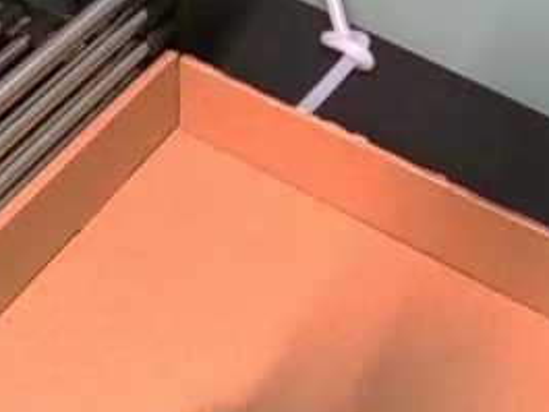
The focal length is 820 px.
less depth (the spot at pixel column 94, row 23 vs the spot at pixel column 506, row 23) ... The spot at pixel column 94, row 23
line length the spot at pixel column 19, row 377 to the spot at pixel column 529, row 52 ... 24cm
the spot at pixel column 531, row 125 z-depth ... 35cm
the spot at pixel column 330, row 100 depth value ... 36cm
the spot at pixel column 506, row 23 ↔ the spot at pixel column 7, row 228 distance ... 22cm
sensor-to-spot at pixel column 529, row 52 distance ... 35cm
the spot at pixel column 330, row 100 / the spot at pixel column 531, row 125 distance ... 9cm
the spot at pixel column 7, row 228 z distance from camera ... 26cm
